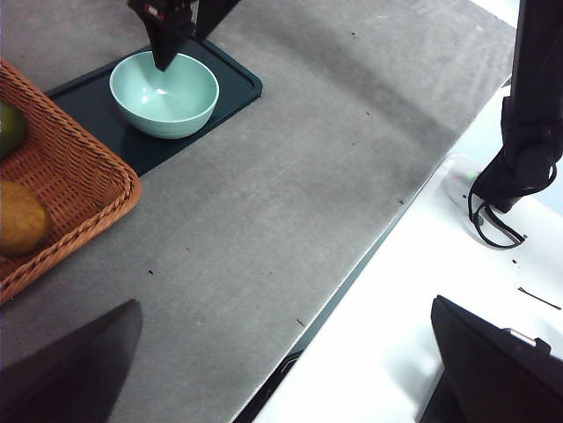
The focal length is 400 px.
Which direction of camera yaw, right or left, would bring the basket at (71, 176) closer to the middle of the image? left
Suppose the planner mirrors the frame horizontally. Which side, right or left, holds the orange-brown fruit at (18, 216)? right
